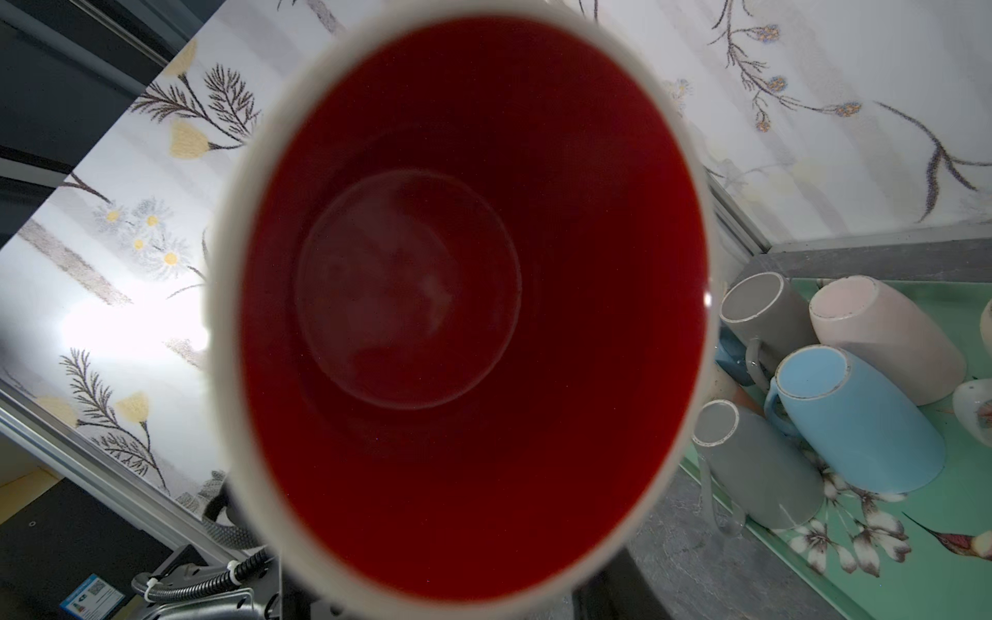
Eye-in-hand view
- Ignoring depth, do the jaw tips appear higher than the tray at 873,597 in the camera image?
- Yes.
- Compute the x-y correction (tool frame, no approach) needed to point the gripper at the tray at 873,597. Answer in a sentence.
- To face the tray head-on, the hand should translate 27.9 cm to the right and 22.3 cm down.
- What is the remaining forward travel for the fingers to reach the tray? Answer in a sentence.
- Counting only the direction the gripper points, the tray is ahead of the jaw tips by 7.6 cm.
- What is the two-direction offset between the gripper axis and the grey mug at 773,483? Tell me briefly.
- Go 25.2 cm to the right and 20.7 cm down.
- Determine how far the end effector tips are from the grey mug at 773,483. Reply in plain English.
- Distance from the fingertips to the grey mug at 773,483: 36.1 cm.
